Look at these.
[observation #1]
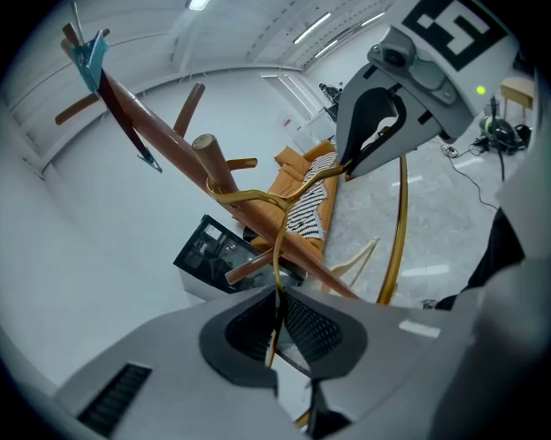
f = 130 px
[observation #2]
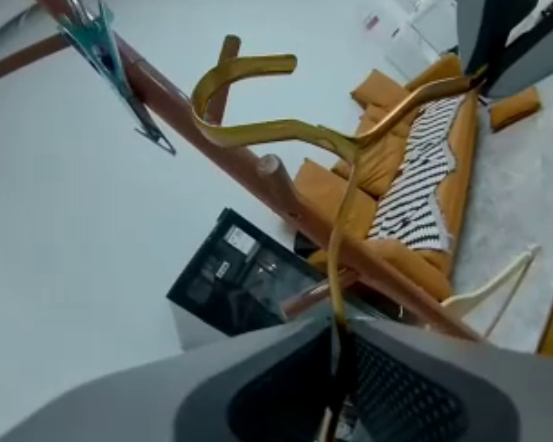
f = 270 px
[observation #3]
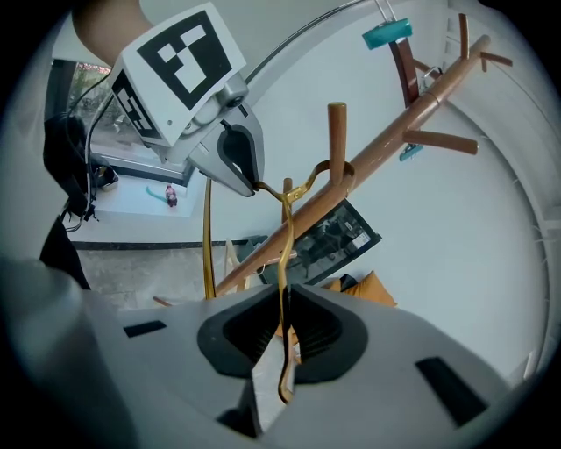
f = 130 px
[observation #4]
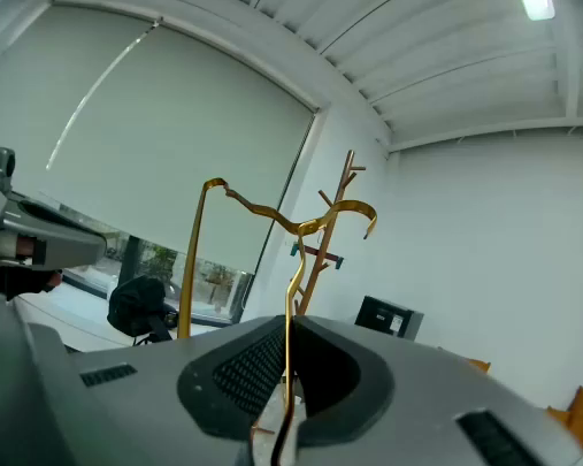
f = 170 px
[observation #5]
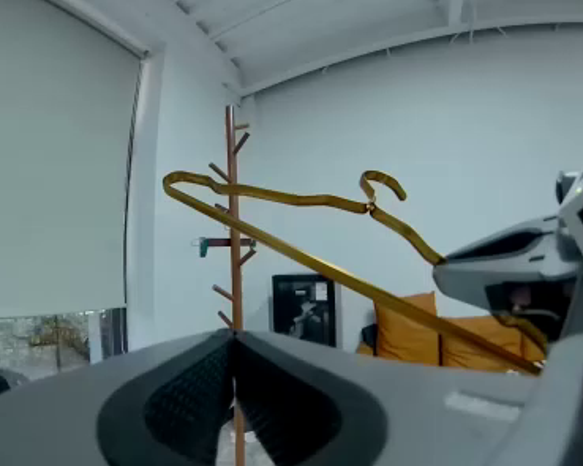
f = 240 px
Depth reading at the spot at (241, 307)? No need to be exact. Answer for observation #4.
1.4 metres

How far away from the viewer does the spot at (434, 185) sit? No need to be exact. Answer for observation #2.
1.2 metres

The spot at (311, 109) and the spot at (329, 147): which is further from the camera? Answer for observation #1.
the spot at (311, 109)

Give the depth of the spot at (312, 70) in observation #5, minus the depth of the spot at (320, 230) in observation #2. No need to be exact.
1.6 metres

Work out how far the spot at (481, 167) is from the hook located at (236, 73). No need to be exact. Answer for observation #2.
1.8 metres

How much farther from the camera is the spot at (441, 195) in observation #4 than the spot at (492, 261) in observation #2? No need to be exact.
0.3 metres

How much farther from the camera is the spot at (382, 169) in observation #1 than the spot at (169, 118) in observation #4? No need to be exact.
0.4 metres

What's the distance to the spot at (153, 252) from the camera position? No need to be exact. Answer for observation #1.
0.8 metres

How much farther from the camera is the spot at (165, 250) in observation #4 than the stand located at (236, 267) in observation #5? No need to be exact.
0.4 metres

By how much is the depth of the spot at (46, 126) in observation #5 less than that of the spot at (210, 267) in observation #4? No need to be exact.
0.8 metres

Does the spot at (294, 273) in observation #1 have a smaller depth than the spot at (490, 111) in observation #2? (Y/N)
Y

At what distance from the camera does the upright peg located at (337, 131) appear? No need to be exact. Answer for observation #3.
0.1 metres

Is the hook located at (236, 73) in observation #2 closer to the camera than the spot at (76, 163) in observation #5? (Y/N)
Y

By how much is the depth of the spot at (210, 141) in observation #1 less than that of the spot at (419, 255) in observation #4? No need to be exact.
1.3 metres

